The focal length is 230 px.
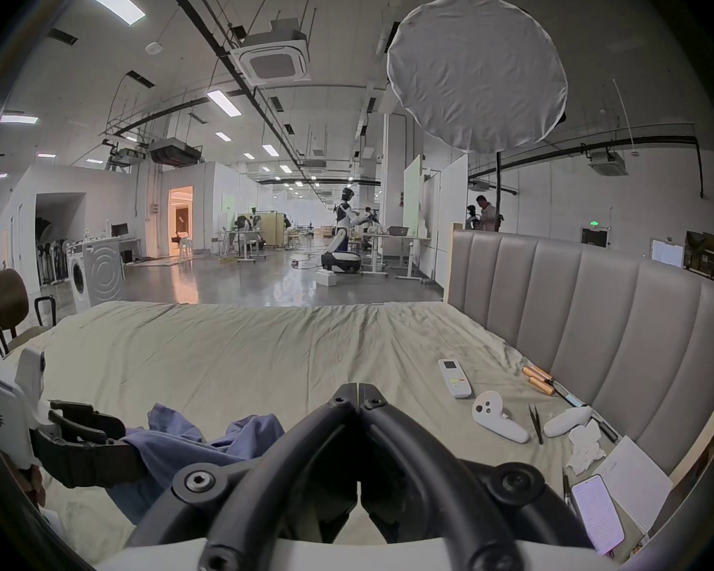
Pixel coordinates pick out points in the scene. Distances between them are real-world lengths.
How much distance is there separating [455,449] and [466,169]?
266.4cm

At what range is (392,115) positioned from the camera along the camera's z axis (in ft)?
16.551

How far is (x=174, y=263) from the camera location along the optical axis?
15.056 ft

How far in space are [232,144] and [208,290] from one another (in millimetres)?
5921

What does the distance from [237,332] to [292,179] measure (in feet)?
22.919

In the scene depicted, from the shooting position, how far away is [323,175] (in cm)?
703.6

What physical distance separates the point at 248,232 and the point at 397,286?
4398mm

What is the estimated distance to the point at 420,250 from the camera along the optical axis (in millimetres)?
4168

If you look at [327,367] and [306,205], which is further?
[306,205]

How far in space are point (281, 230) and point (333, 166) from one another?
2.800 m

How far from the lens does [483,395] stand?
37.1cm

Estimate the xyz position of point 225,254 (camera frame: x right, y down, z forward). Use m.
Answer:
(-3.680, -0.872, 5.761)

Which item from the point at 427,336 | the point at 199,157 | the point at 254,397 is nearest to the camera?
the point at 254,397

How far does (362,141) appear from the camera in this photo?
6361 millimetres

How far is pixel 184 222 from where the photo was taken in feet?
19.496

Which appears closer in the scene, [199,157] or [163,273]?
[163,273]

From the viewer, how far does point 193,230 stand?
579.9 cm

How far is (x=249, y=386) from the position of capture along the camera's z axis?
43.8cm

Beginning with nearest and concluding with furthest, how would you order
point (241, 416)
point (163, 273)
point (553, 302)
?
point (241, 416) < point (553, 302) < point (163, 273)

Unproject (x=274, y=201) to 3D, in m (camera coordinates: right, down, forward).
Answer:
(-2.625, -2.685, 6.719)

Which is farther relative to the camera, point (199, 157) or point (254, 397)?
point (199, 157)

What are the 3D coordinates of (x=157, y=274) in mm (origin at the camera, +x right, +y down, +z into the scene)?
(-4284, -259, 3743)

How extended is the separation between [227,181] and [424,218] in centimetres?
620.9
